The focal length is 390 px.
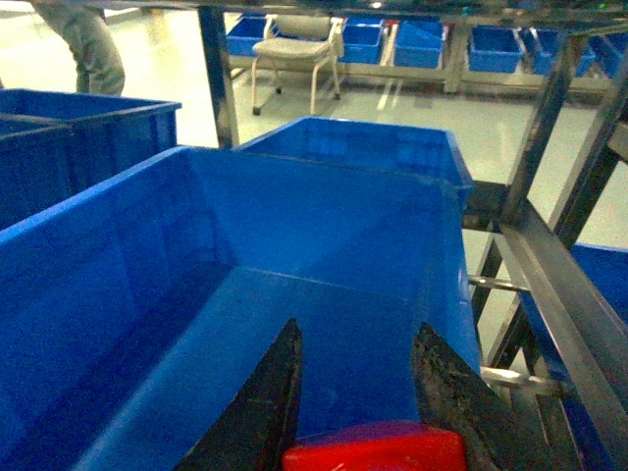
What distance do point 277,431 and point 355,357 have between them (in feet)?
1.174

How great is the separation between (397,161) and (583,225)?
0.398 meters

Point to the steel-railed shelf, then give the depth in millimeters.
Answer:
[549, 285], 627 millimeters

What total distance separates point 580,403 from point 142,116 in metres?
0.896

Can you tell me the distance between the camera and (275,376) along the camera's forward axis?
0.076 metres

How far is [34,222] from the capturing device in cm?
29.3

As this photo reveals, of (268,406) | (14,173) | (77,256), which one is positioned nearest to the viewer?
(268,406)

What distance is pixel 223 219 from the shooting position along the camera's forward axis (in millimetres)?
507

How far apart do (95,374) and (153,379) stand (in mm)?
55

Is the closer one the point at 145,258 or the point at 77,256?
the point at 77,256

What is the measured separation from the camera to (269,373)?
0.253ft

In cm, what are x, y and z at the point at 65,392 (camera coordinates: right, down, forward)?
(-22.9, 13.2, 34.9)

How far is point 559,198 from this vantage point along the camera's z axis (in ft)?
2.581

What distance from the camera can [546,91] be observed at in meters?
0.718

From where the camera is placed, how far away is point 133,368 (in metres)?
0.385

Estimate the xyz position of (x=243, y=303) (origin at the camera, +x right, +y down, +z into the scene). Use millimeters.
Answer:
(-94, 72, 478)

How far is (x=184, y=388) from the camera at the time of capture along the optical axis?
373 mm

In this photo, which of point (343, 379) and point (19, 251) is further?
point (343, 379)

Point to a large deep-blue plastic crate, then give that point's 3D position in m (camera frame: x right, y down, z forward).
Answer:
(147,324), at (-0.193, 0.088, 0.435)
